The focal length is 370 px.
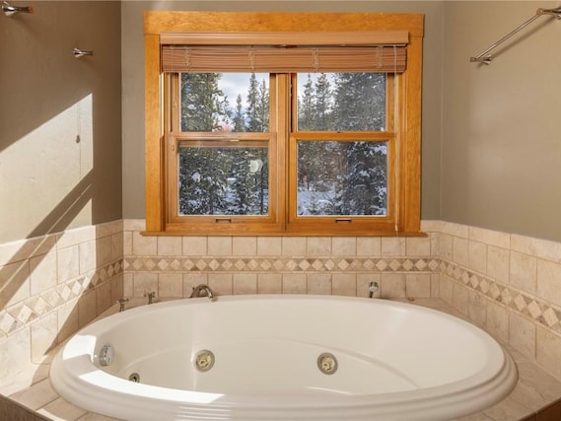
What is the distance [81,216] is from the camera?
1.81 meters

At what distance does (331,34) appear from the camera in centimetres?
213

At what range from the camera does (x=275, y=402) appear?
3.33 ft

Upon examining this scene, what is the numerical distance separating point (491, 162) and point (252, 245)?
1316 mm

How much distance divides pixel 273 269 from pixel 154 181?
2.87ft

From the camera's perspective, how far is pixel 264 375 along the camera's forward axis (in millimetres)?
1944

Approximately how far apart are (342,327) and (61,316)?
135 centimetres

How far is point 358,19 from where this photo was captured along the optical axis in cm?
215

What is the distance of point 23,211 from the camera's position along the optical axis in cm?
142

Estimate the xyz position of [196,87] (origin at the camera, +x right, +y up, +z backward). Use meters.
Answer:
(-0.51, 0.75, -2.25)

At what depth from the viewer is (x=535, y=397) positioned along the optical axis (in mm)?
1167

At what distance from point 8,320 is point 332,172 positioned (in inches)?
67.2

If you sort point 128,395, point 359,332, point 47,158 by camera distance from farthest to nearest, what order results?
point 359,332
point 47,158
point 128,395

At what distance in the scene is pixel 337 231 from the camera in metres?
2.23

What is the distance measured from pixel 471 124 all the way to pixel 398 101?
476 mm

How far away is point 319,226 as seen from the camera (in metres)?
2.25

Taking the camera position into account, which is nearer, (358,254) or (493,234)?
(493,234)

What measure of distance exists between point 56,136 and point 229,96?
0.98m

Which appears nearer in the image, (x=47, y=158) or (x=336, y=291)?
(x=47, y=158)

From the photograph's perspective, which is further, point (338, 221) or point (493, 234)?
point (338, 221)

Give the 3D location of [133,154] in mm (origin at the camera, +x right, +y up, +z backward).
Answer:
(-871, 333, -2204)

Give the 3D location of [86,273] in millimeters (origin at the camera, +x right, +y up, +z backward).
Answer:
(-959, -312, -1836)

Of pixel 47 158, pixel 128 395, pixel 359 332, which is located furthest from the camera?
pixel 359 332
